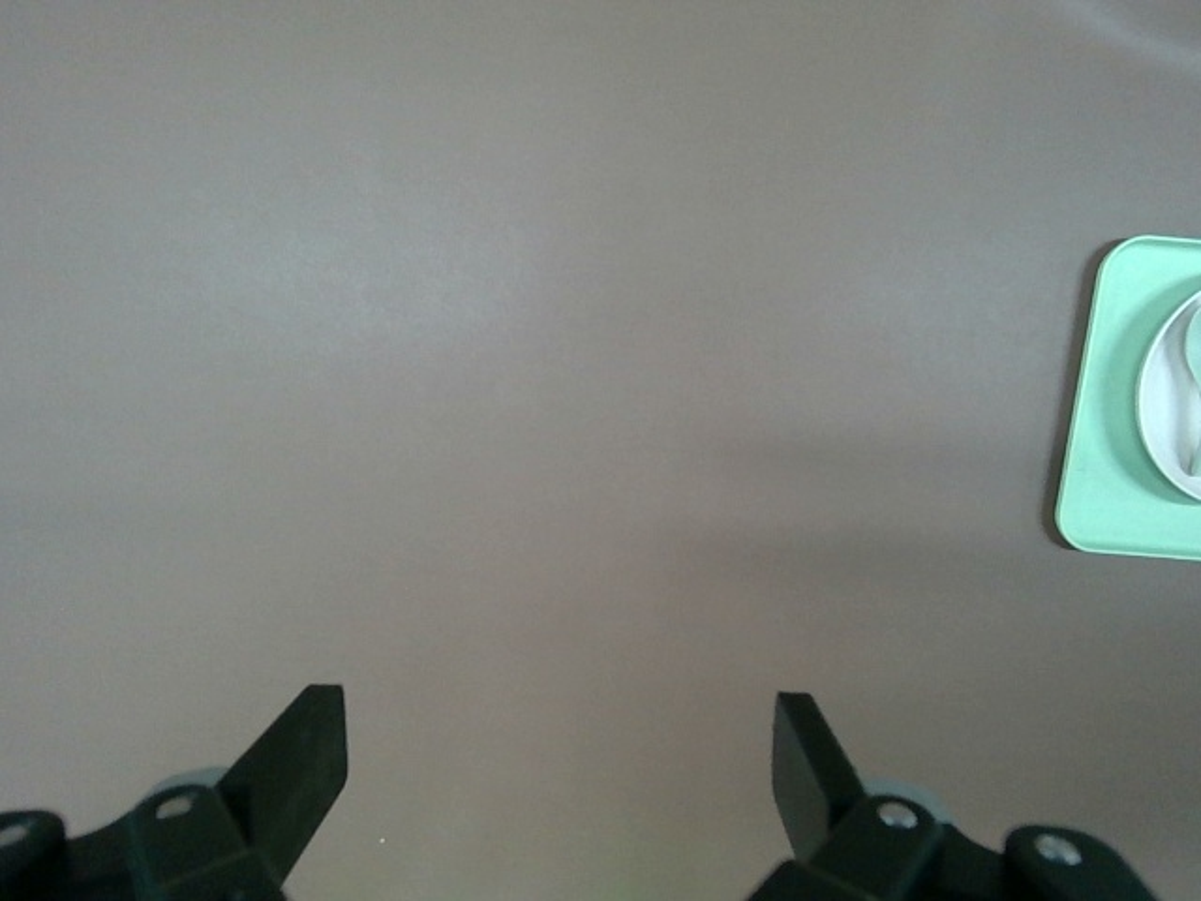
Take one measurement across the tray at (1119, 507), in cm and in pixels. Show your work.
Actual size ≈ 26.4 cm
Edges: (1128, 241), (1128, 552)
Size in pixels = 552 - 241 = 311 px
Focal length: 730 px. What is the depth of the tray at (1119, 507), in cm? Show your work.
Distance from the camera = focal length · actual size / size in pixels = 730 · 26.4 / 311 = 62.0 cm
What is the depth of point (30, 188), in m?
0.586
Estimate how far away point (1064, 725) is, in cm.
65.4
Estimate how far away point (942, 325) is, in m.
0.606
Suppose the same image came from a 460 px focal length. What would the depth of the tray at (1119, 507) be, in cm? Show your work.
Distance from the camera = focal length · actual size / size in pixels = 460 · 26.4 / 311 = 39.0 cm
